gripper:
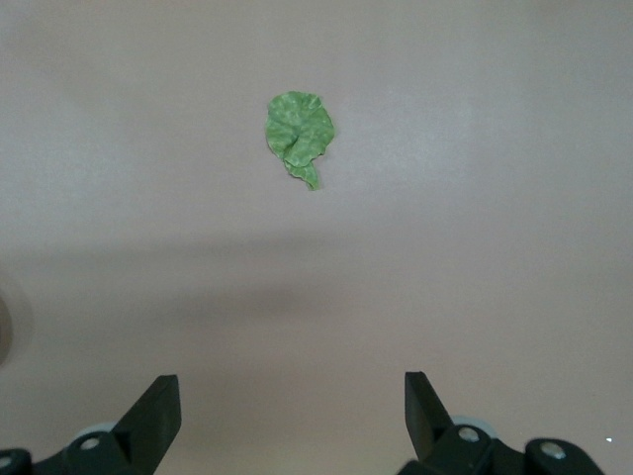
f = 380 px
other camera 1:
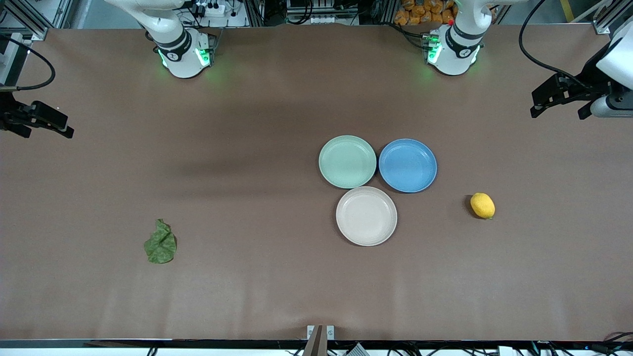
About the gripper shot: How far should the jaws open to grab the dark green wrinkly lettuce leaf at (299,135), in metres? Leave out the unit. 0.098
